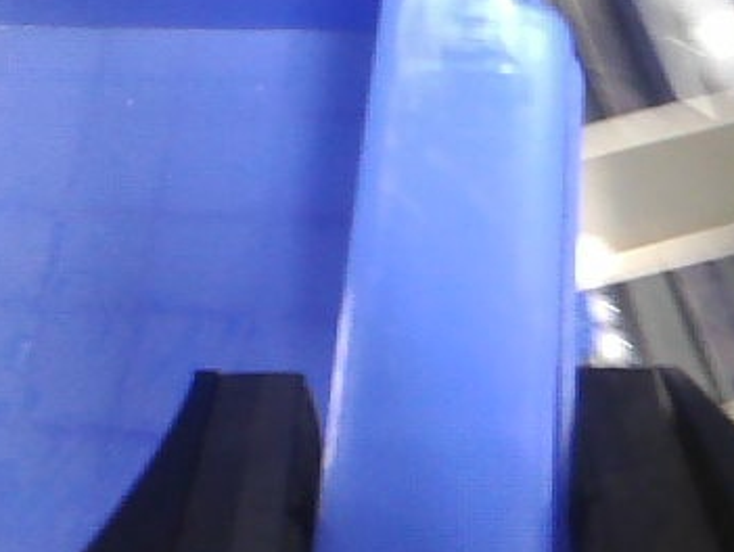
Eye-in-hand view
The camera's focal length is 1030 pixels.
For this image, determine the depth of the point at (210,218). Maybe 295mm.
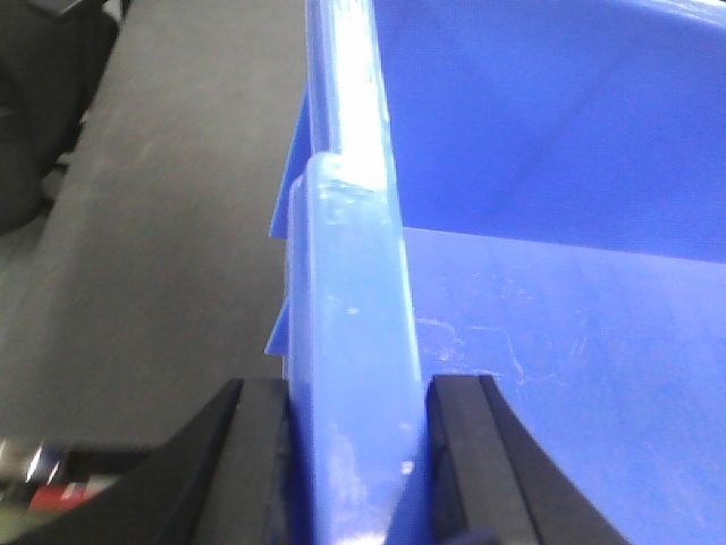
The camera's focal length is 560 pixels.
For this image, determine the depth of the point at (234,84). Maybe 694mm.
